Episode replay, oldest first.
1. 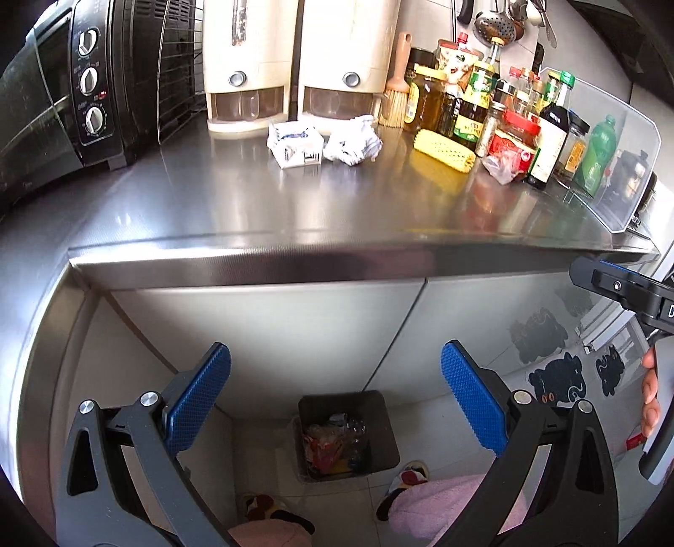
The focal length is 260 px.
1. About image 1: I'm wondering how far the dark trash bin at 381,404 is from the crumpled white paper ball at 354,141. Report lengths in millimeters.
Around 529 mm
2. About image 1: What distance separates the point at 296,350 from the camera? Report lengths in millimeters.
Around 352 mm
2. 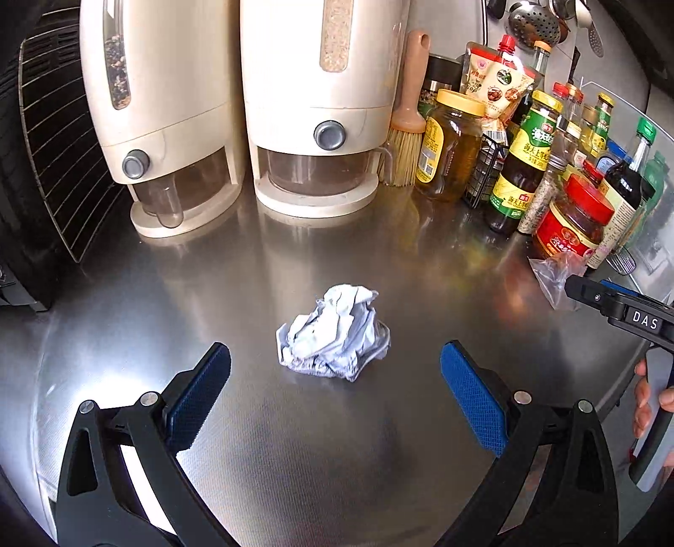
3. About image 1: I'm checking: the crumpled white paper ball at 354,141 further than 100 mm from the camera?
Yes
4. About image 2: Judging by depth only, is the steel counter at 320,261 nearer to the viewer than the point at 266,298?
No
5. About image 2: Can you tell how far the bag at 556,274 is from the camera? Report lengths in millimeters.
Around 204 mm
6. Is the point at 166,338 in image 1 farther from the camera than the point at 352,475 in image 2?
Yes
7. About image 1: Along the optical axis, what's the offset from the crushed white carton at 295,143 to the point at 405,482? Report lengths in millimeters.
Around 344 mm
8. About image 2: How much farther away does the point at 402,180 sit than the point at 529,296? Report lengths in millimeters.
Around 104 mm
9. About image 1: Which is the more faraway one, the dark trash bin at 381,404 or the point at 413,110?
The dark trash bin at 381,404
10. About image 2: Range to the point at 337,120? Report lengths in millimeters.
Around 187 mm
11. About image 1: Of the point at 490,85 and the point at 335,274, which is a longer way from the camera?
The point at 490,85
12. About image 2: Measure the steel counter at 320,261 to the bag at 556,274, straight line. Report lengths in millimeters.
Around 251 mm
